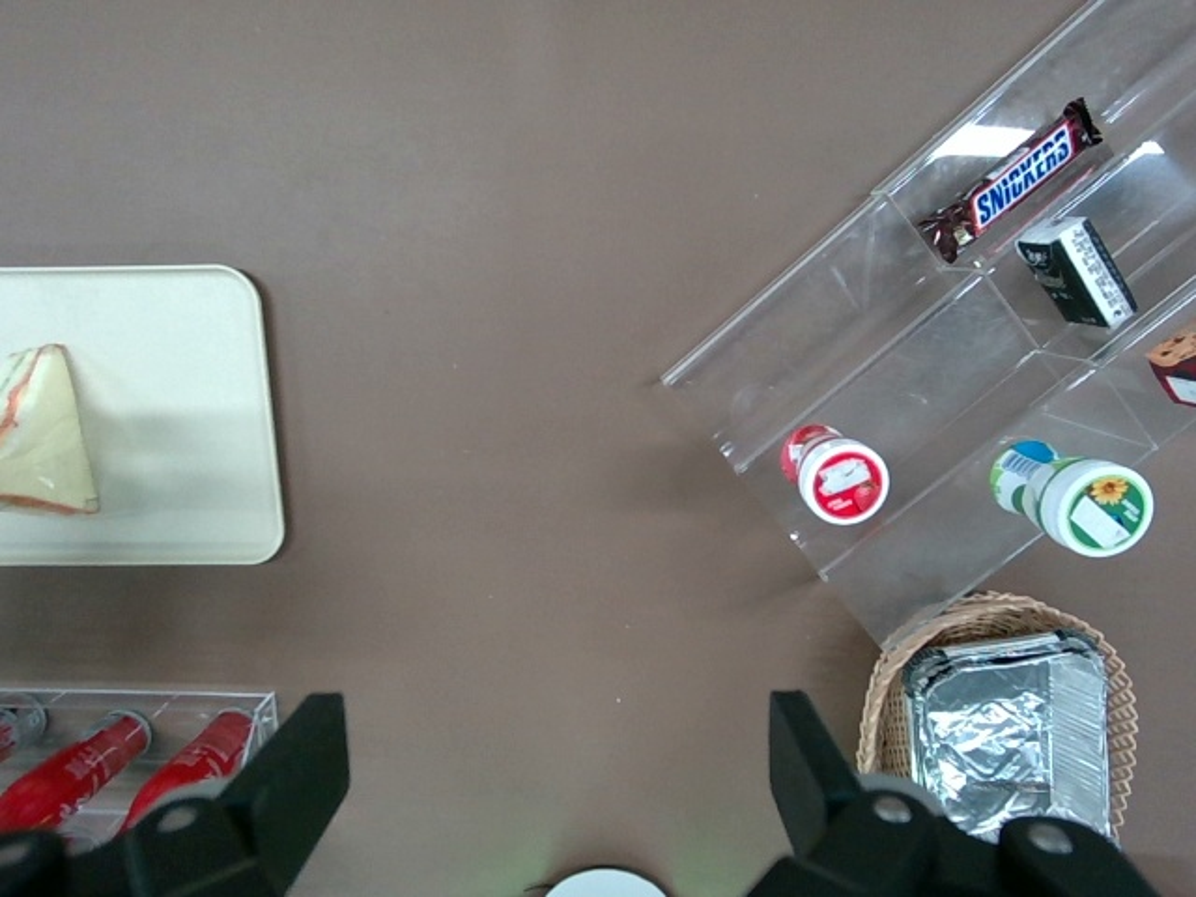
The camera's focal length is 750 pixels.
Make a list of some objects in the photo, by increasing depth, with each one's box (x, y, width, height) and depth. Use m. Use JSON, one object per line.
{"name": "red white container", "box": [779, 424, 111, 101], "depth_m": 0.423}
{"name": "clear plastic organizer", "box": [662, 0, 534, 643], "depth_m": 0.604}
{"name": "round wicker basket", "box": [856, 592, 282, 240], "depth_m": 0.633}

